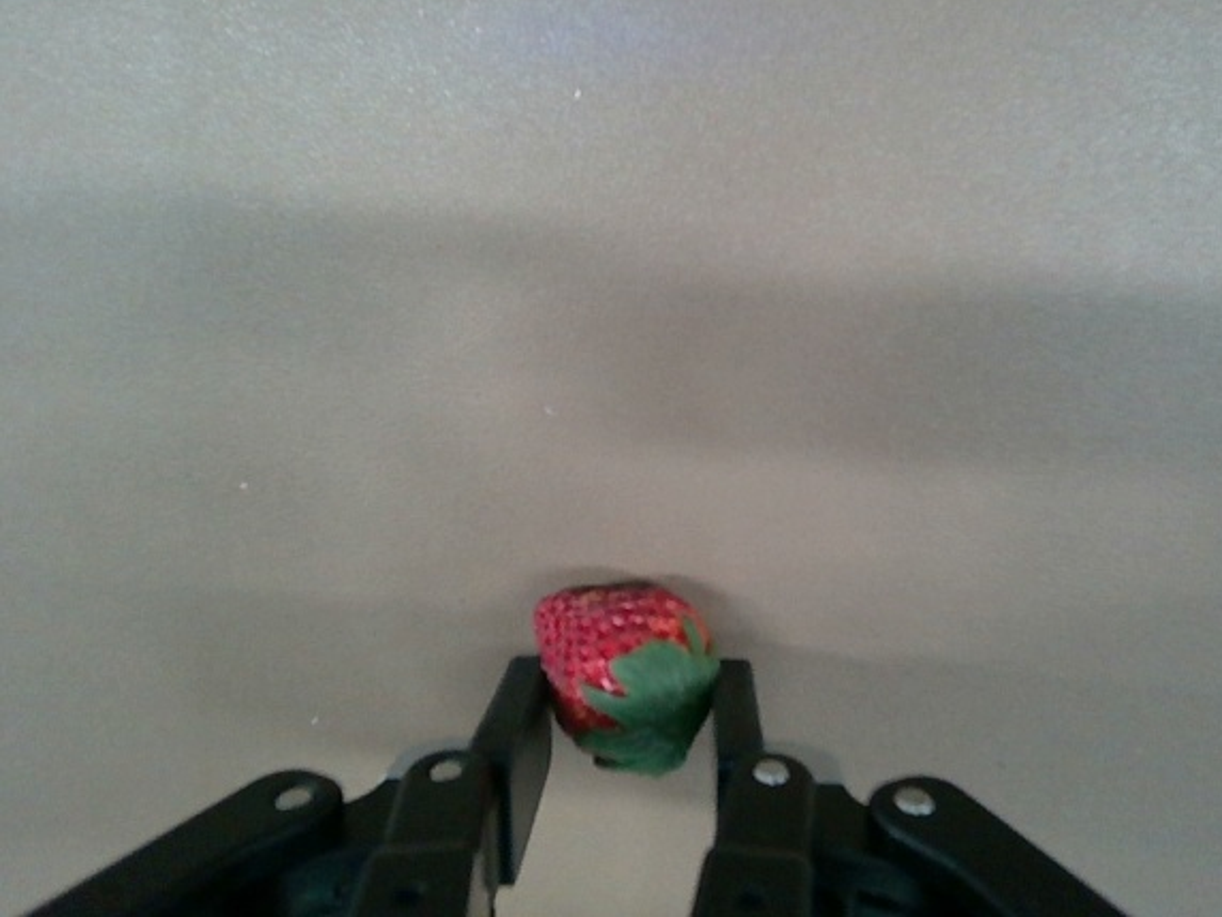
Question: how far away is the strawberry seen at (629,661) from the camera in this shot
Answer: 142mm

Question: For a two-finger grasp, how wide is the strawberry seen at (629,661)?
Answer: 31mm

